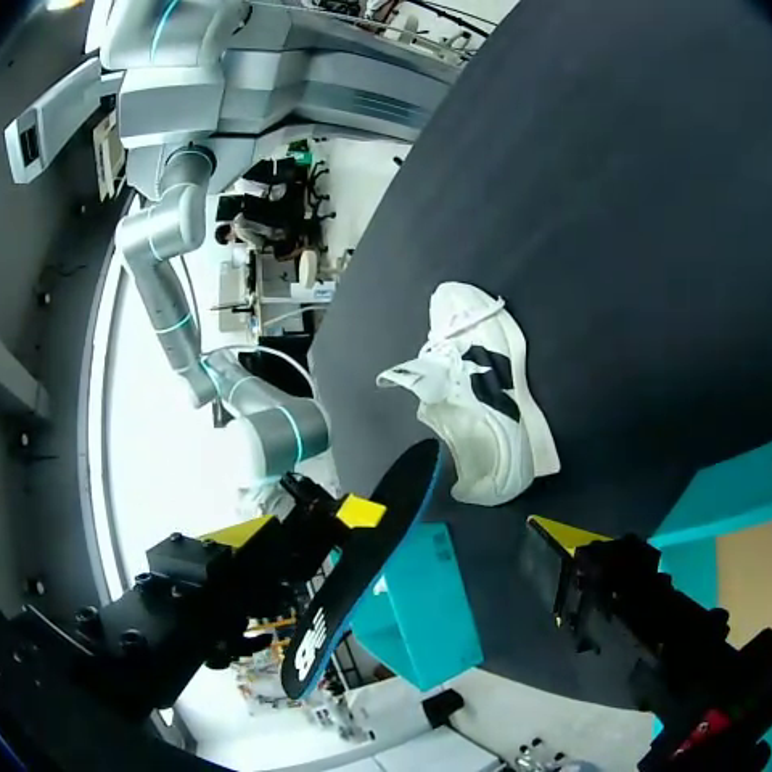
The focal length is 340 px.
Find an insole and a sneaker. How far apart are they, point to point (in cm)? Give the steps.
Insole: pixel (324, 618), depth ≈ 20.6 cm
Sneaker: pixel (480, 404), depth ≈ 34.4 cm
Offset across the image ≈ 20.7 cm
Depth offset = 34.4 - 20.6 = 13.8 cm
Total distance = √(offset across the image² + depth offset²) = √(20.7² + 13.8²) = 24.9 cm
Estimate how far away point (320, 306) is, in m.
3.43
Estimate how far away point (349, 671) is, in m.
2.57
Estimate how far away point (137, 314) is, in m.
2.90
